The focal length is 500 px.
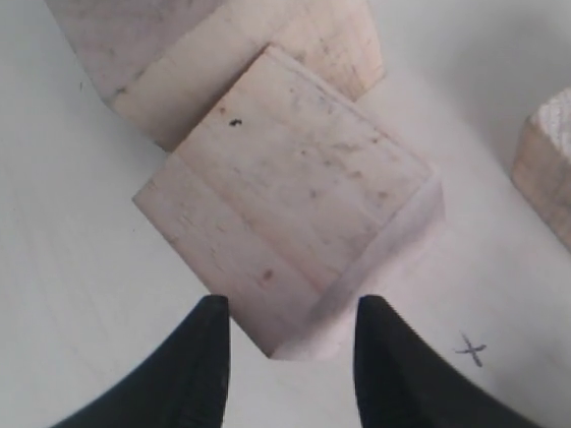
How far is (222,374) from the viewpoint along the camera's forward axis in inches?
4.27

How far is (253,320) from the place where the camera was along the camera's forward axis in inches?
4.75

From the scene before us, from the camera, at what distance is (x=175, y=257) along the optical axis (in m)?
0.205

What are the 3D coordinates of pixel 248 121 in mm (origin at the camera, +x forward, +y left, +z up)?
(136, 10, 25)

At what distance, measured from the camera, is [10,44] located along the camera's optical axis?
0.902 ft

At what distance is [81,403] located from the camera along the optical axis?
0.662 ft

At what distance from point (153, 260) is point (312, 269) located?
4.26 inches

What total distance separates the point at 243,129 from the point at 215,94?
0.020 metres

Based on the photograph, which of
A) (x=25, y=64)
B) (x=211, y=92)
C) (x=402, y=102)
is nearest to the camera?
(x=211, y=92)

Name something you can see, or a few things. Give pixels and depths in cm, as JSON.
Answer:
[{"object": "small pen cross", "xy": [470, 350], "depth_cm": 16.0}]

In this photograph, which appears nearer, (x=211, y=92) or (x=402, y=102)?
(x=211, y=92)

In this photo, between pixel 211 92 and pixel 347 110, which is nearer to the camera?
pixel 347 110

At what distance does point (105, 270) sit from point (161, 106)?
100 millimetres

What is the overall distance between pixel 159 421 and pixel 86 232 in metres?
0.171

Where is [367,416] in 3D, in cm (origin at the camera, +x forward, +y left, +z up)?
(10.7, -1.7, -4.2)

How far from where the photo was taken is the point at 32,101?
25.7cm

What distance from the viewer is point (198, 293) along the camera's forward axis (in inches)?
7.78

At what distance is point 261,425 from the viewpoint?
17.6 cm
